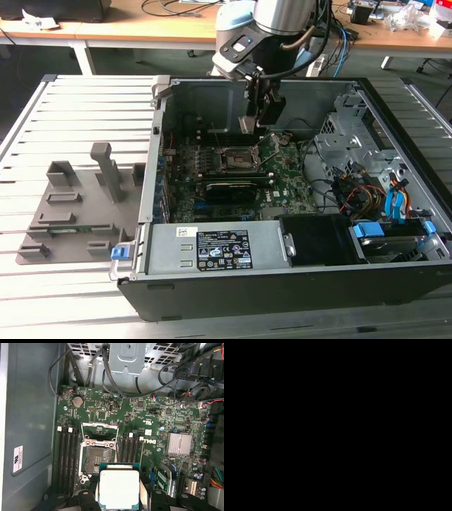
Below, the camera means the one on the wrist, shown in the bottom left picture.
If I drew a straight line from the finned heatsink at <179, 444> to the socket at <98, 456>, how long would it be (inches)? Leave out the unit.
6.5
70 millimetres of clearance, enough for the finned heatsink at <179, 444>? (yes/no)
Yes
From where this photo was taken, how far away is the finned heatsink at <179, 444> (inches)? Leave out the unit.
10.9
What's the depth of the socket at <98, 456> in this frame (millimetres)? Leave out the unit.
281
